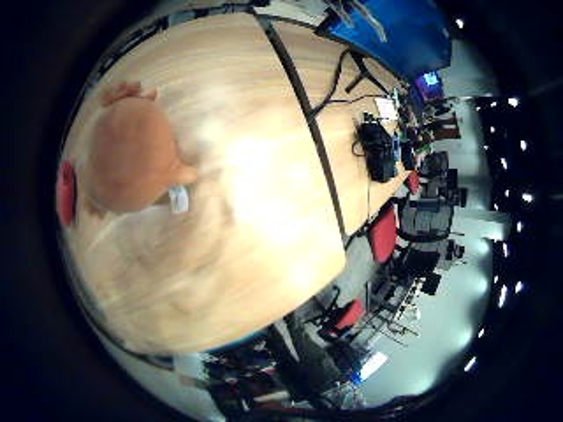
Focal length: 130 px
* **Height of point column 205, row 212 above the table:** 0.0 inches
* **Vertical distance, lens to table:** 7.6 inches
